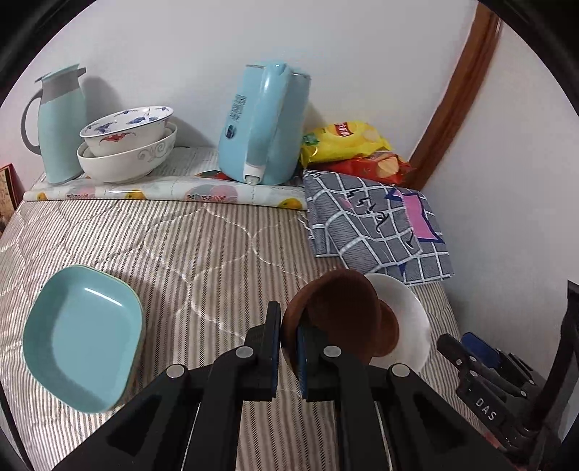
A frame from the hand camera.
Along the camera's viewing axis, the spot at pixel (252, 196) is 32 centimetres out.
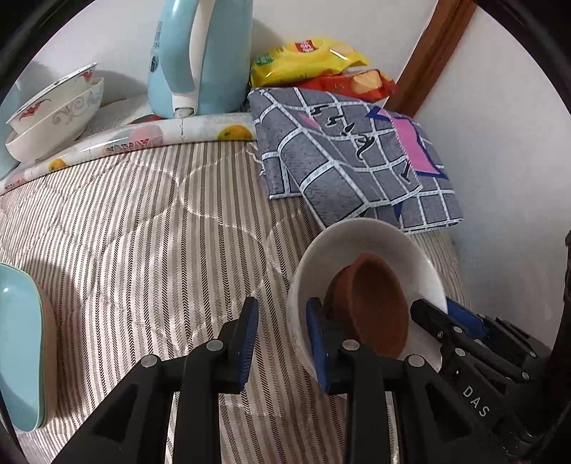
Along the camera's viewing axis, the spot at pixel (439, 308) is 12 centimetres out.
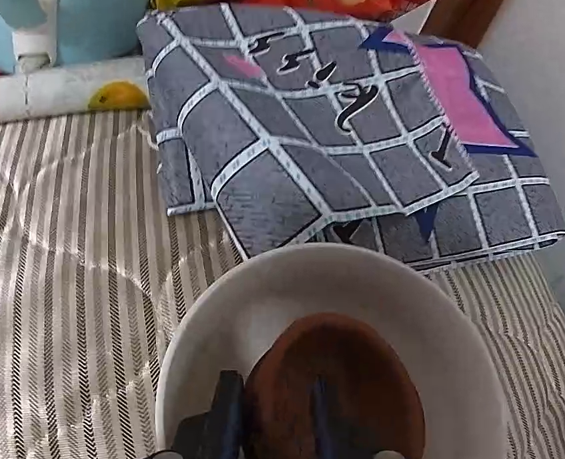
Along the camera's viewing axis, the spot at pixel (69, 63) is 24 centimetres out.
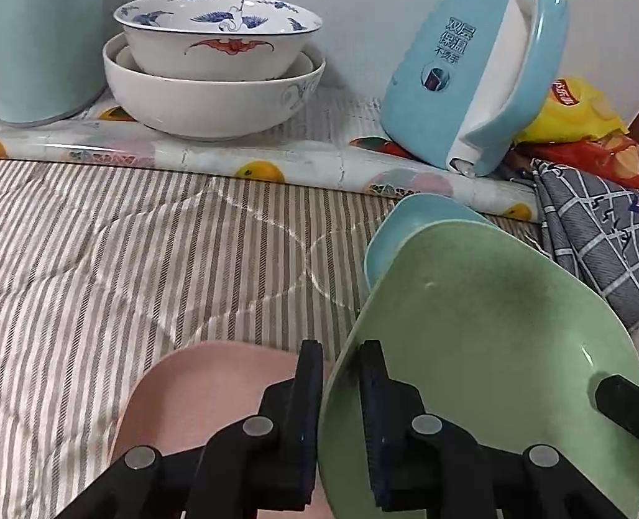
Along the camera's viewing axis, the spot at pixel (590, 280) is 28 centimetres out.
